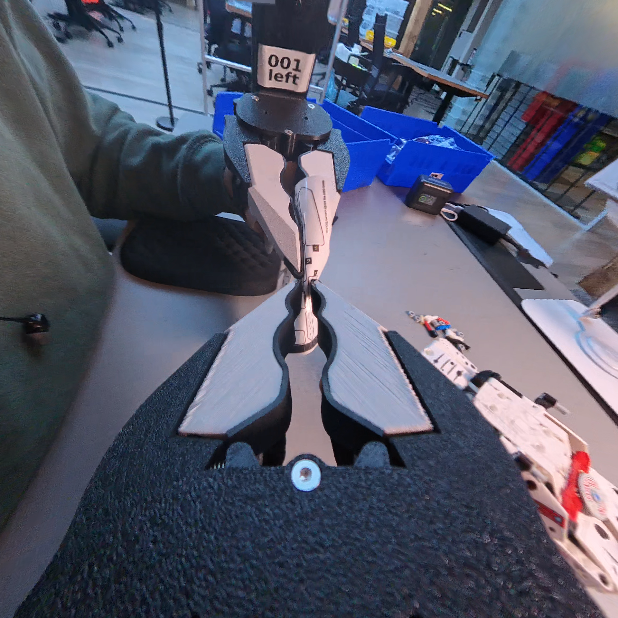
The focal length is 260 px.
Along the camera's viewing axis, the spot at pixel (491, 337) is 360 millimetres out.
From the spot at pixel (555, 118) to the spot at pixel (216, 26) it is 4414 millimetres.
Looking at the spot at pixel (106, 365) and the spot at pixel (555, 118), what sits nearer the lens is the spot at pixel (106, 365).
Measured in 3D, the distance from the spot at pixel (280, 200) to the spot at pixel (25, 34) is 272 millimetres.
The spot at pixel (216, 26) sits 2208 millimetres from the camera.
The camera sees the spot at pixel (555, 368) at a depth of 347 millimetres.
